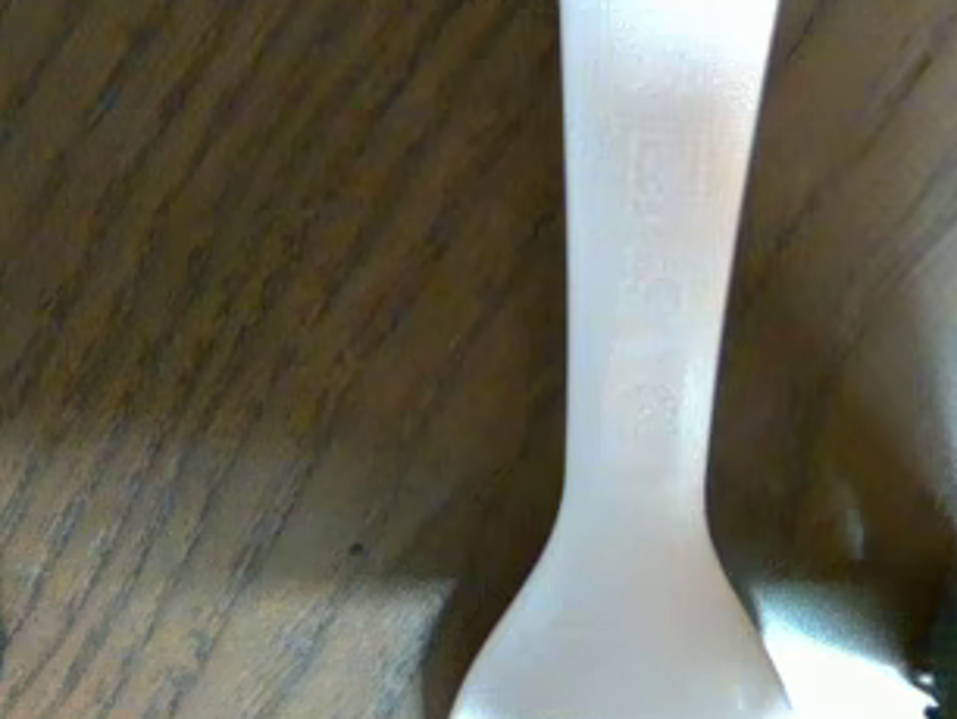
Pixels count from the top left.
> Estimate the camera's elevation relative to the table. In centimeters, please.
8.3
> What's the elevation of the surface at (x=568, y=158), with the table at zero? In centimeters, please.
0.0
